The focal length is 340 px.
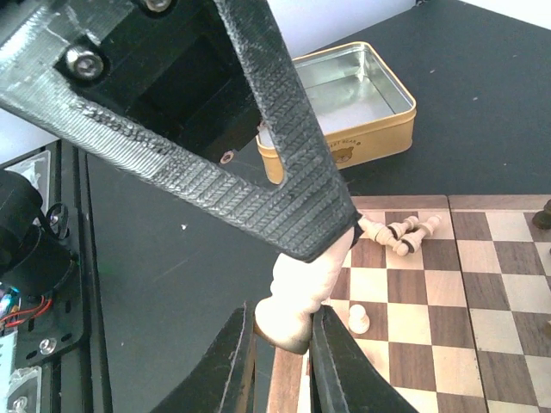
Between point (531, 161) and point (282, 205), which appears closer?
point (282, 205)

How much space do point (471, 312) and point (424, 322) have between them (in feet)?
0.115

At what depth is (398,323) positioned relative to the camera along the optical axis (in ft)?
0.841

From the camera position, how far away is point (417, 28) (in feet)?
1.891

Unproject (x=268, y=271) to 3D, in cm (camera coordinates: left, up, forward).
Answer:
(0.4, -6.4, 33.7)

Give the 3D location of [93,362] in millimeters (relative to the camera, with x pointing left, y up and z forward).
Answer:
(169, -147, 316)

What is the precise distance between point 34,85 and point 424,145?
40.4 cm

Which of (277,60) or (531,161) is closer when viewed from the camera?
(277,60)

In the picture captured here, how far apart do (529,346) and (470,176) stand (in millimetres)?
185

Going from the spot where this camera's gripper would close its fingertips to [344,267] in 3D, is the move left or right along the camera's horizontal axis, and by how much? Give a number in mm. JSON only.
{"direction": "right", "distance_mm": 61}

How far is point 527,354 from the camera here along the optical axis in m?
0.226

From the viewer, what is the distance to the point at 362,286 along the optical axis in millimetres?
281

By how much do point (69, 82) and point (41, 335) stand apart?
13.88 inches

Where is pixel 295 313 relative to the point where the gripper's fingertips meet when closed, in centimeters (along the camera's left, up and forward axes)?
(-0.3, 0.8, -1.5)

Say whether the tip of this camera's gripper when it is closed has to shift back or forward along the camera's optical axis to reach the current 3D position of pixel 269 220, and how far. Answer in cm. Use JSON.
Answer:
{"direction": "back", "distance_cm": 2.0}

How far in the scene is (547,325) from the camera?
234 mm

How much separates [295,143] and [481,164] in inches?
14.39

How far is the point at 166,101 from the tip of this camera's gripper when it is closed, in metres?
0.072

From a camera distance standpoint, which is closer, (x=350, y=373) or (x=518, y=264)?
(x=350, y=373)

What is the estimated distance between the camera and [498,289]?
25.5cm

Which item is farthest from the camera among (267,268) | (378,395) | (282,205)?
(267,268)

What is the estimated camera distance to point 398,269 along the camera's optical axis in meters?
0.283

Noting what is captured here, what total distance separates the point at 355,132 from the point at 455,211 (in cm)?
12.9

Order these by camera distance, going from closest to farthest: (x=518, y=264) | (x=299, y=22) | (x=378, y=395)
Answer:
(x=378, y=395) → (x=518, y=264) → (x=299, y=22)

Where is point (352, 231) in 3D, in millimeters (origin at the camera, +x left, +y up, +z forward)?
(-19, -6, 81)

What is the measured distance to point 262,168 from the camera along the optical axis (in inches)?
17.14

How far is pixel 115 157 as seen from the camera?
0.252 feet
